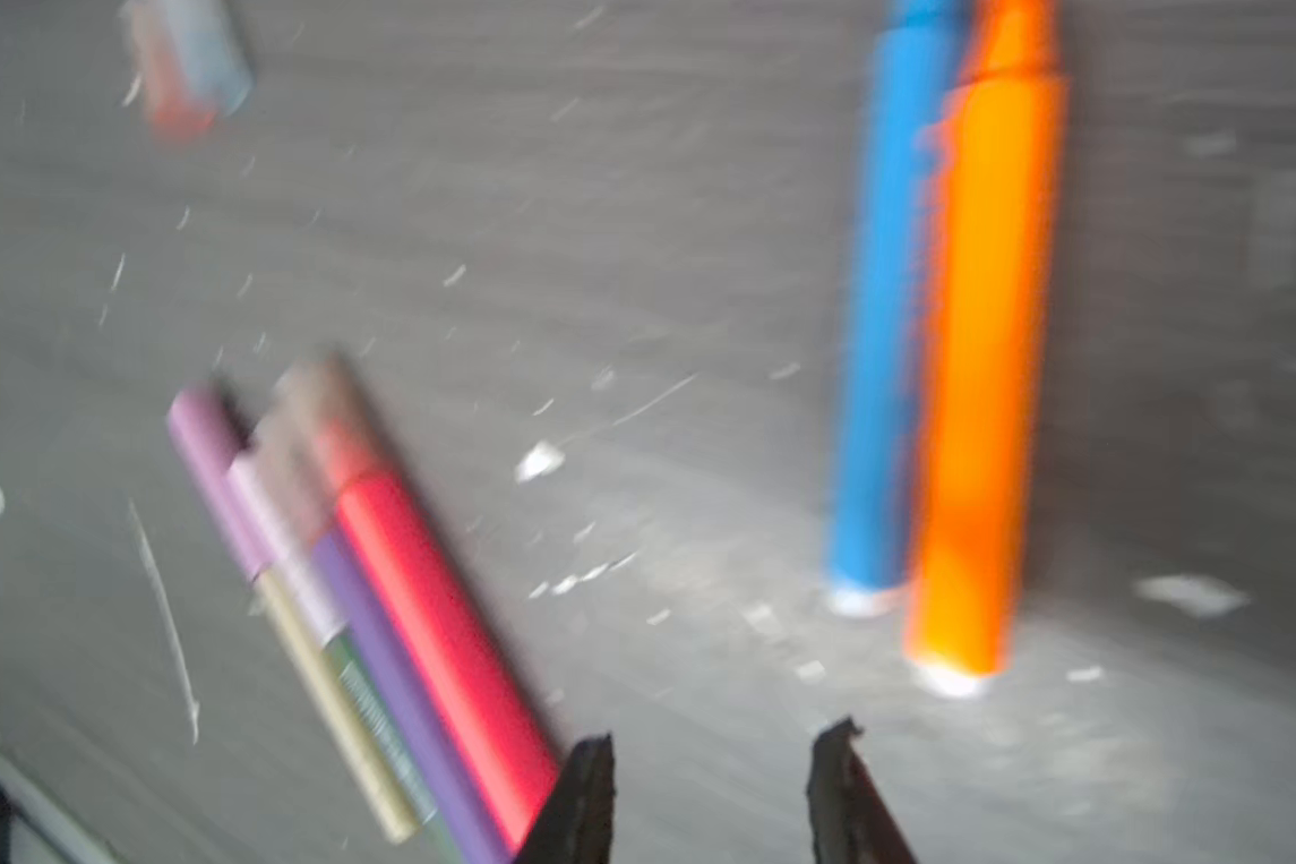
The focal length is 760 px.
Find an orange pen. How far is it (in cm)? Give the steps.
Position in the image: (1009, 114)
Edge pixels: (933, 300), (1043, 311)
Size in the image = √((1043 − 933)² + (311 − 300)²) = 111 px
True size ≈ 1.8 cm
Depth = focal length × true size / size in the image = 760 × 1.8 / 111 = 12.3 cm
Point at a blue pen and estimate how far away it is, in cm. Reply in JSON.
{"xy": [918, 53], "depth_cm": 12.9}
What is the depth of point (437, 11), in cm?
19.2
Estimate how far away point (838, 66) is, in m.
0.15
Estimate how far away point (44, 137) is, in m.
0.28
